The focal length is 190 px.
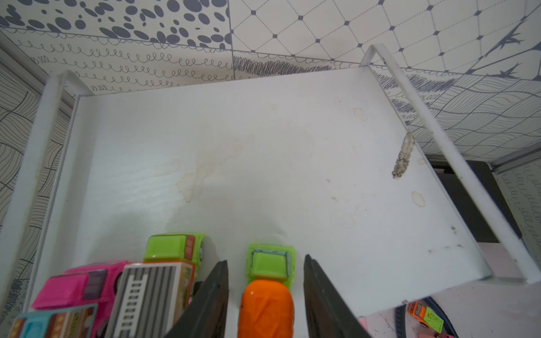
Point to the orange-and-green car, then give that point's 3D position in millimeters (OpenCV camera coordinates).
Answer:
(267, 304), at (1, 56, 82)

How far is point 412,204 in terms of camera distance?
14.8 cm

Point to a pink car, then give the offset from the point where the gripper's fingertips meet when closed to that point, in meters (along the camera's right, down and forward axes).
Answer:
(78, 284), offset (-0.089, 0.003, -0.005)

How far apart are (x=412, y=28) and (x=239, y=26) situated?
0.257 metres

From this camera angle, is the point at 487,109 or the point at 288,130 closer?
the point at 288,130

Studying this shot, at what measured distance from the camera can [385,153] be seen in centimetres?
16.6

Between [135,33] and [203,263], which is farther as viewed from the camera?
[135,33]

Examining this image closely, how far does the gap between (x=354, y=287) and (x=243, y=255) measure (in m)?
0.074

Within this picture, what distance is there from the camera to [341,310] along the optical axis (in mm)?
65

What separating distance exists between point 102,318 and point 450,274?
0.211 meters

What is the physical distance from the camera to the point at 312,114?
17.9 cm

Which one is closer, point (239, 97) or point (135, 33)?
point (239, 97)

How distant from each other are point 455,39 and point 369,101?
0.795 feet

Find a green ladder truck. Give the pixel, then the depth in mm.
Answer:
(173,248), 99 mm

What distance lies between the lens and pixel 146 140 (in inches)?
6.11

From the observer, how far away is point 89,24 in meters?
0.295

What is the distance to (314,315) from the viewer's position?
0.083 m

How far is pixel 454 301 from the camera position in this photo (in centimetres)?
42.1

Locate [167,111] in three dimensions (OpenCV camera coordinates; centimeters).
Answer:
(-8.8, -4.4, 16.8)

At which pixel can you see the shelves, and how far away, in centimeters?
(263, 146), 16.0 centimeters

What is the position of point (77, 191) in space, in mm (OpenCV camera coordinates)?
(-134, 18, 135)
